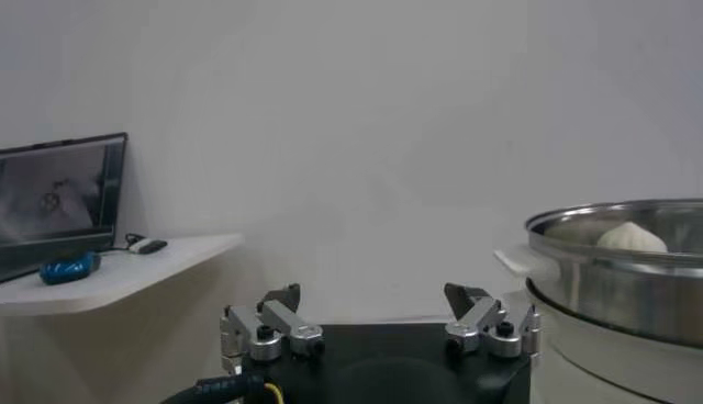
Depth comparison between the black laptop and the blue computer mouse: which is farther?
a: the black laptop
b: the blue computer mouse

a

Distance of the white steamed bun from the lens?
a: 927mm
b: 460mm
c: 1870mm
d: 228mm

b

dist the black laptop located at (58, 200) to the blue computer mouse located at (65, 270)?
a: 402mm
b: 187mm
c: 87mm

a

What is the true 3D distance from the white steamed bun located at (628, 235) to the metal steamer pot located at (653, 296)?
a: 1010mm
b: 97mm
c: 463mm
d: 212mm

d

